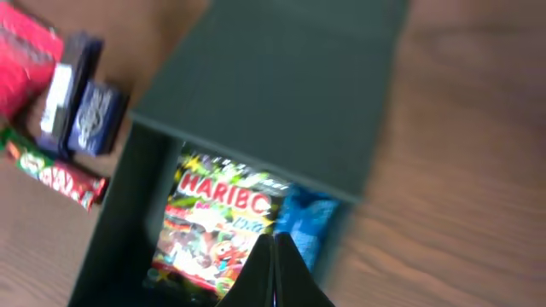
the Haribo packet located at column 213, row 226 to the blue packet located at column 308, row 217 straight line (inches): 3.9
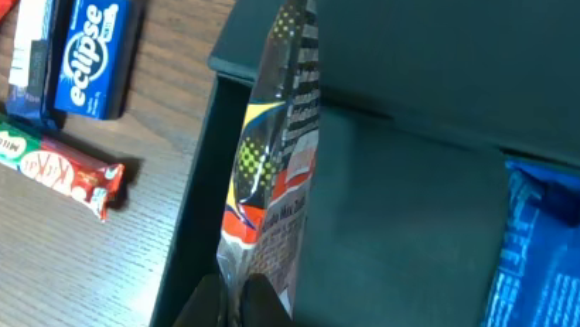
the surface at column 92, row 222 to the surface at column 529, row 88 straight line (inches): 10.2
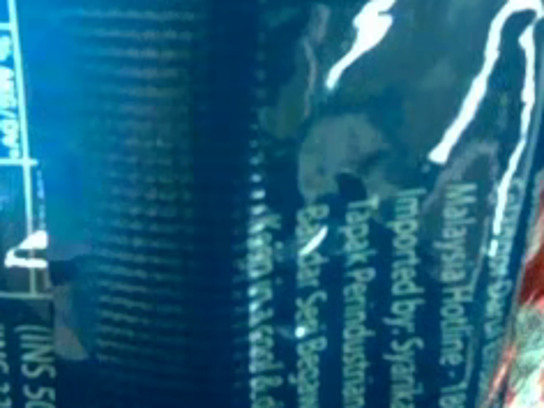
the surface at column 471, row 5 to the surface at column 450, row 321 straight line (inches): 0.9
